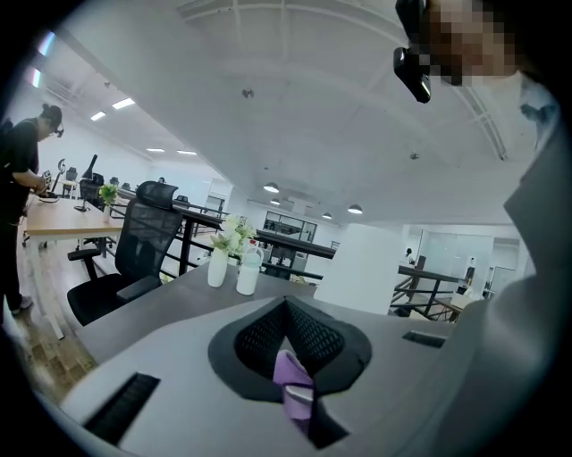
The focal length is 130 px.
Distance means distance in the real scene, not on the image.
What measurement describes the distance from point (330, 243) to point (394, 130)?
6.49 metres

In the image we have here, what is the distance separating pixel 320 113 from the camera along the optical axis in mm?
2223

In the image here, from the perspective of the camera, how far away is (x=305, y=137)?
9.764ft

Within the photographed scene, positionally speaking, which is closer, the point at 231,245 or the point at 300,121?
the point at 231,245

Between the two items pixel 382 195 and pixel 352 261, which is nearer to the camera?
pixel 352 261

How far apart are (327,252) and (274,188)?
11.770ft

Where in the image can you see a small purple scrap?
(288, 368)

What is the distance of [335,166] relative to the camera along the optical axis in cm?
376.9

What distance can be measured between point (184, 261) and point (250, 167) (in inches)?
197.78

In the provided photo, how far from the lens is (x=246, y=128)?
3.00m

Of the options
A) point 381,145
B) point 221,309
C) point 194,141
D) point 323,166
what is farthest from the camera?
point 323,166

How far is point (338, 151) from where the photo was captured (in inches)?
123.78

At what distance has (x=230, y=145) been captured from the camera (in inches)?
124.06

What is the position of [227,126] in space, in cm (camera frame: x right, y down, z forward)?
(-136.8, -239.5, 257.8)

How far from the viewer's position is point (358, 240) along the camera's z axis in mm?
221

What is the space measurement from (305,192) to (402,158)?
13.824 feet

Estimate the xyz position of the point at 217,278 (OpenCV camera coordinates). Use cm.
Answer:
(-29.1, 21.7, 52.1)

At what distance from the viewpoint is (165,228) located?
2.163ft
